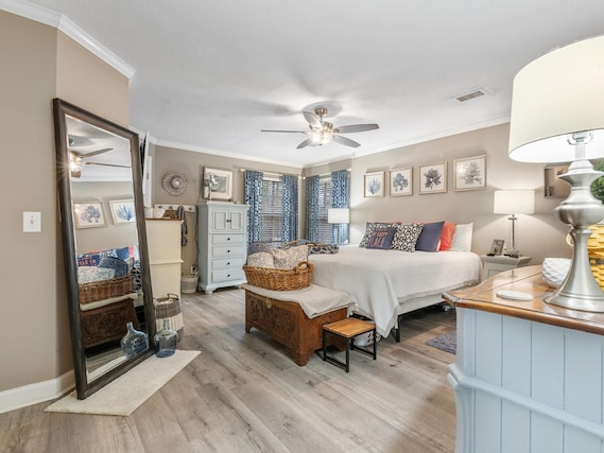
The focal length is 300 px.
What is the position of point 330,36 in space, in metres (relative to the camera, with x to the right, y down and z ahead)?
(0.21, -1.37, 2.13)

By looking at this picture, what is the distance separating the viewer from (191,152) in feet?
17.3

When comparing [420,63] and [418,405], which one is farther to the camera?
[420,63]

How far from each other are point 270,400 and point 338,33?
8.34ft

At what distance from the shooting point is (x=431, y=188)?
14.4 ft

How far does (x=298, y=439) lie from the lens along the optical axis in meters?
1.57

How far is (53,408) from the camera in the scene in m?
1.87

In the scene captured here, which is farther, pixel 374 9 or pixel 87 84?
pixel 87 84

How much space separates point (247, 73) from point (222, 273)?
3.28m

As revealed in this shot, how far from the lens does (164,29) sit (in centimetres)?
212

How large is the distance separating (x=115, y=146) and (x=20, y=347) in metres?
1.53

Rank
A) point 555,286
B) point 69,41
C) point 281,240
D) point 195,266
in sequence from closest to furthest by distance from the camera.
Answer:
point 555,286, point 69,41, point 195,266, point 281,240

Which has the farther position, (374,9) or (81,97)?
(81,97)

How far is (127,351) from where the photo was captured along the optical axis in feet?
7.86

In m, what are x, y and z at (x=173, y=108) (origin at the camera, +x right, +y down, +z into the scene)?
(-1.50, -1.39, 3.57)

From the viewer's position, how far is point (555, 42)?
6.80 ft

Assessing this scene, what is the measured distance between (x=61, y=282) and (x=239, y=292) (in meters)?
3.00

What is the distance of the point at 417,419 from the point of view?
5.57ft

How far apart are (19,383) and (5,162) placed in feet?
4.49

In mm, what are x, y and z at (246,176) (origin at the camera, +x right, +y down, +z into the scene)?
(-1056, -969, 5807)

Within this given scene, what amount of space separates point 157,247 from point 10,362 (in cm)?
147

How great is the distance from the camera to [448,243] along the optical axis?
12.5 feet

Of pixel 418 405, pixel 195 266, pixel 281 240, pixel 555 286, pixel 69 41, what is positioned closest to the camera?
pixel 555 286
